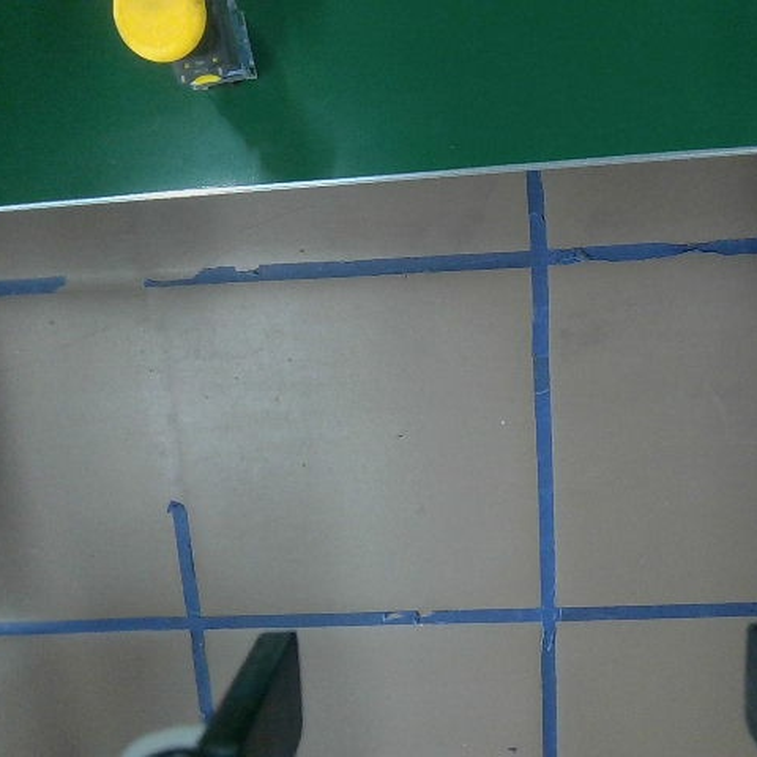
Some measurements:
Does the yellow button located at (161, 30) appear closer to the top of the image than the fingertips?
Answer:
yes
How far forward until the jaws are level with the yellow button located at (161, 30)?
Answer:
about 18.7 cm
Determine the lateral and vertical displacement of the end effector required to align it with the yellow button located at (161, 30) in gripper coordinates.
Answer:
14.7 cm left, 19.3 cm up
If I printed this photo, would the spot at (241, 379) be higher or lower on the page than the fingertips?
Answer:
higher
